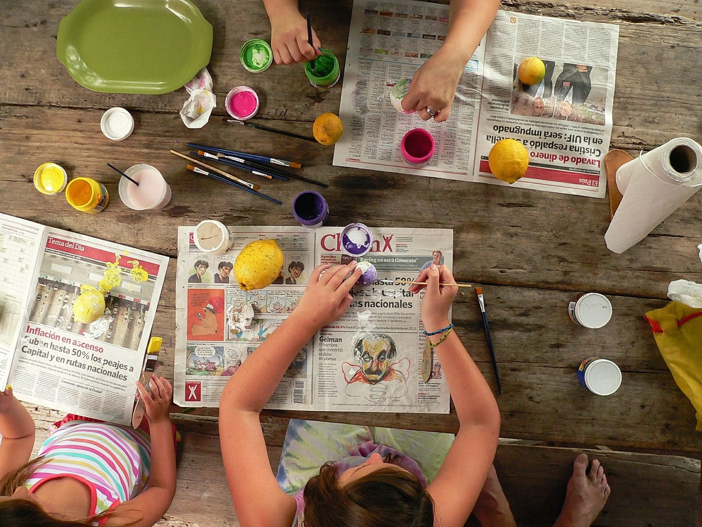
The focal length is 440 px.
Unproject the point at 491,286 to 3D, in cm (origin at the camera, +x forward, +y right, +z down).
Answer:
(122, 39, 6)

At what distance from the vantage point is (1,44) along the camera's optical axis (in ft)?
4.33

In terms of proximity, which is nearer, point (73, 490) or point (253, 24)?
point (73, 490)

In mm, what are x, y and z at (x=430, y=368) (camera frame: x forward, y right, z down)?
(1206, 217, 287)

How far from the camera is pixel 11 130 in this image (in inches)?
51.1

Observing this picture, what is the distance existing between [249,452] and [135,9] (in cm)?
128

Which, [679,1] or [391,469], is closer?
[391,469]

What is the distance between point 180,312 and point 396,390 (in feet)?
2.09

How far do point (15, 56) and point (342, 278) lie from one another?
118 cm

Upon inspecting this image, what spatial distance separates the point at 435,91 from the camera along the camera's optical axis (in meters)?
1.12

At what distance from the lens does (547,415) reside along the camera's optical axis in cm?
120

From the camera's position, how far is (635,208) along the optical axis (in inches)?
42.7

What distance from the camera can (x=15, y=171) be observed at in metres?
1.29

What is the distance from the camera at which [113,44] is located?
1287 mm

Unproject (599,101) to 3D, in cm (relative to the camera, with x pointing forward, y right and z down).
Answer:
(125, 70, -46)

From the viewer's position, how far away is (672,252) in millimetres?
1213

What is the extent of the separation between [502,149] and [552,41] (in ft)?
1.33

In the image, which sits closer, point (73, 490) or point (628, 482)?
point (73, 490)

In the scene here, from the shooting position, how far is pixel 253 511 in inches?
41.3

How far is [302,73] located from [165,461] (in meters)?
1.14

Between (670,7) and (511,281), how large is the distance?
921 mm
